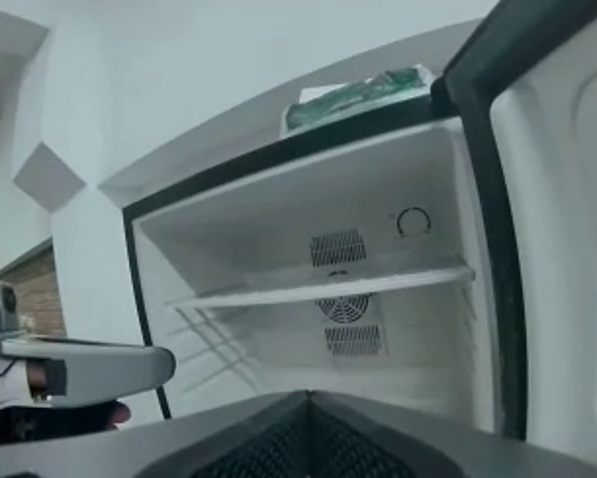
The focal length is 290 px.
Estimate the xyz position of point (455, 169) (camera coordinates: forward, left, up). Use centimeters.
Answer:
(20.7, -12.0, 5.5)

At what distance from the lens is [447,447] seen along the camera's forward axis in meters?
0.059

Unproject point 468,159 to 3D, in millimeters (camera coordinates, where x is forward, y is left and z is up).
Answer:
(186, -119, 57)

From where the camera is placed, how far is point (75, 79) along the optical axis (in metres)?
0.846

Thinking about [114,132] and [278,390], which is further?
[114,132]

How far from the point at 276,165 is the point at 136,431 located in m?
0.223

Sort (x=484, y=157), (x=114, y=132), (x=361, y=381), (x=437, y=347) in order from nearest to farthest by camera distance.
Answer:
(x=484, y=157) → (x=437, y=347) → (x=361, y=381) → (x=114, y=132)

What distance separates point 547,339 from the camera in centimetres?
10.1

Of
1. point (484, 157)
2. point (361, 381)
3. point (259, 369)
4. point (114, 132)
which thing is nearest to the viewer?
point (484, 157)

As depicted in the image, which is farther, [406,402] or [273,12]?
[273,12]

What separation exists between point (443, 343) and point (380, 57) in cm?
50.2

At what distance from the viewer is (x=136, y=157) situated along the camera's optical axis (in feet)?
2.515

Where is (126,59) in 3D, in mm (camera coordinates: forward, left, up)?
(791, 545, 564)

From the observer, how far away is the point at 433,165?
0.248m

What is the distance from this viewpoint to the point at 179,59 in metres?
0.677

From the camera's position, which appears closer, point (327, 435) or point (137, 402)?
point (327, 435)

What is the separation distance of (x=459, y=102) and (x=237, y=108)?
1.831ft

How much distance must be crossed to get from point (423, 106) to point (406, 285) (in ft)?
0.486

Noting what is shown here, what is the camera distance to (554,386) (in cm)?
9.7

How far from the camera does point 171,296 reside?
37.9 cm

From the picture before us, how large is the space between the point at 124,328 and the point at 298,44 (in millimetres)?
958

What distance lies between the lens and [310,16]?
1.687ft

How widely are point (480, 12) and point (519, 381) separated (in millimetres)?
557
